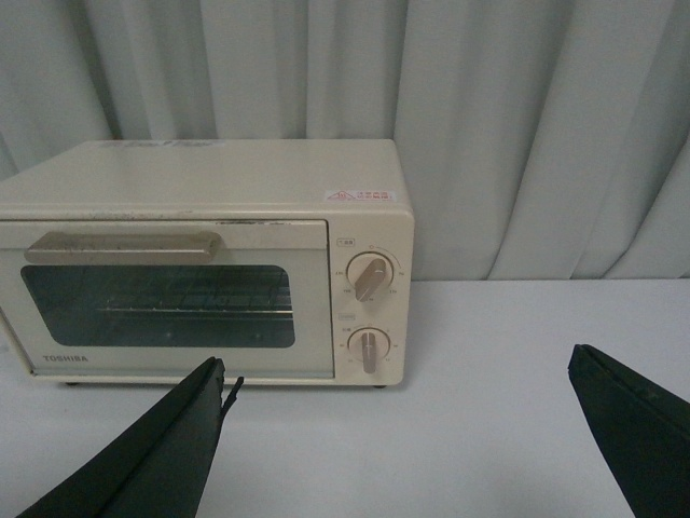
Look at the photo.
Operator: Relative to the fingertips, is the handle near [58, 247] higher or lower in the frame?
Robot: higher
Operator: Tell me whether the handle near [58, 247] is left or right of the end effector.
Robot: left
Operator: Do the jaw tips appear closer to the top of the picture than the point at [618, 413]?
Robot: yes
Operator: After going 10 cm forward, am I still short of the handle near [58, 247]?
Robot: yes
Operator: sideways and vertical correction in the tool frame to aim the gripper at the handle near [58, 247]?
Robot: left: 21.4 cm; down: 7.3 cm
